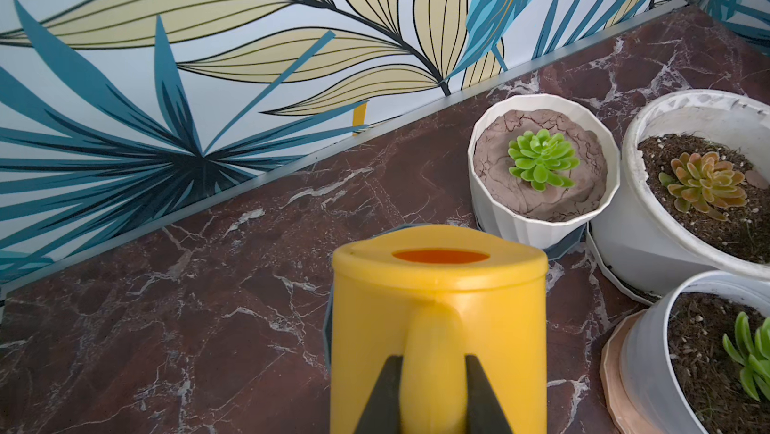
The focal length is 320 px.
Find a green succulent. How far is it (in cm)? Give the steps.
Pixel: (542, 154)
Edges: (515, 163), (574, 155)
Apparent span = sqrt((574 - 515)^2 + (163 - 155)^2) = 60 px
Real span: about 5.6 cm
Distance = focal length * real span / apparent span = 320 * 5.6 / 60 = 29.9 cm
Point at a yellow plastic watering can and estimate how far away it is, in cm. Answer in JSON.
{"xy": [438, 349], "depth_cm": 7.8}
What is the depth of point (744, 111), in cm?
31.5
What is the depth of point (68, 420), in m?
0.34
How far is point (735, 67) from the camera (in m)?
0.56
